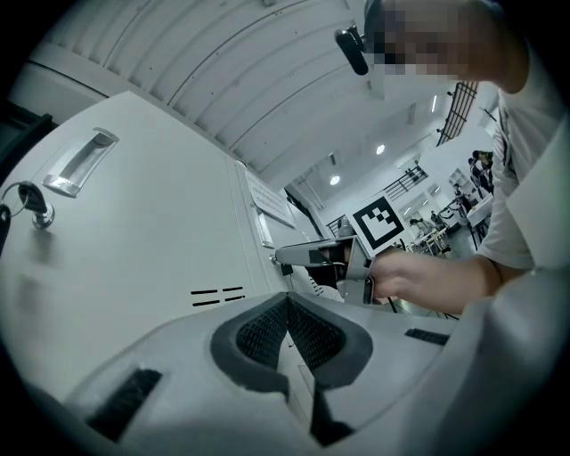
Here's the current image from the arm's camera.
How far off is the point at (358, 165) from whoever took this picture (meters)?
5.11
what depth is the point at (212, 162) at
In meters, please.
0.25
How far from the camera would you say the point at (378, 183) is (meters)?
5.31
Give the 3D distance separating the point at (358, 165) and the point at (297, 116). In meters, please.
5.25
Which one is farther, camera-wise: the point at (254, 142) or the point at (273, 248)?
point at (254, 142)
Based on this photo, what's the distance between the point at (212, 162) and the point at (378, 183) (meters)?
7.01
